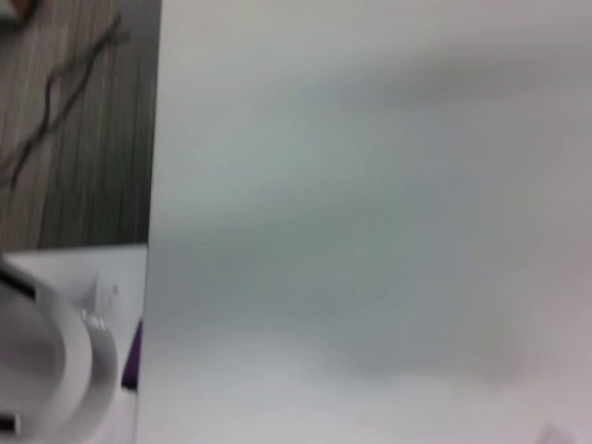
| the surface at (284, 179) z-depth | 0.314 meters. |
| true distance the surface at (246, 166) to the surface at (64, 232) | 0.789 meters. |
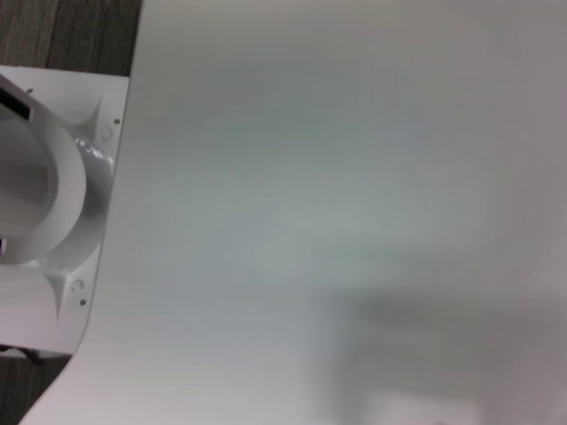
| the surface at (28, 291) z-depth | 0.731 meters. |
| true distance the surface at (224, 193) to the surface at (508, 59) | 0.130 meters. |
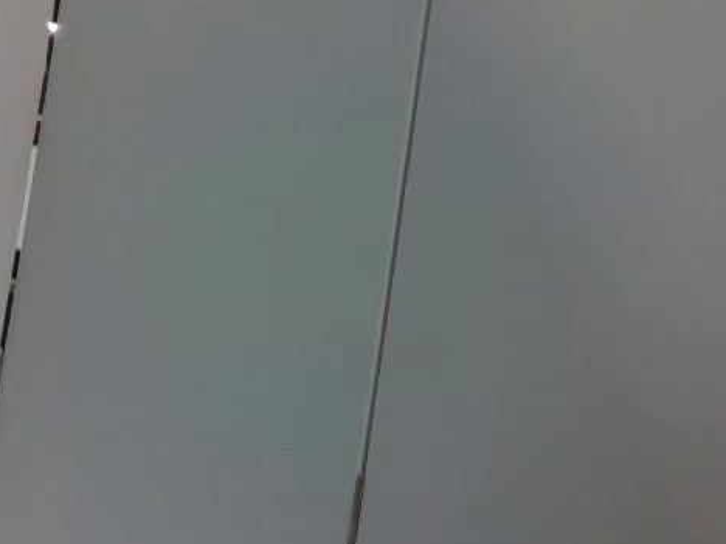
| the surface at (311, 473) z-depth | 0.524 meters. |
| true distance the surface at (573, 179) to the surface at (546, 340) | 0.075 meters. |
